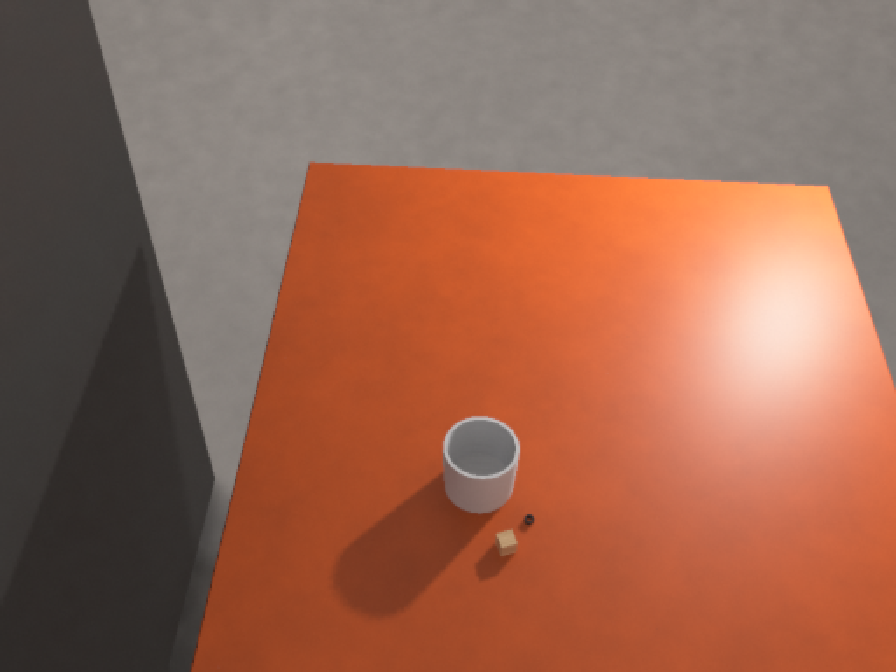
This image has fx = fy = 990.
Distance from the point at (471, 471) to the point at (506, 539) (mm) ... 91
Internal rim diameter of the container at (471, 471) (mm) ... 68
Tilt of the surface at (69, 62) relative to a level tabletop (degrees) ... 90
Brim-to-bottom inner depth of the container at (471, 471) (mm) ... 55
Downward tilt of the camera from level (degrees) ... 47
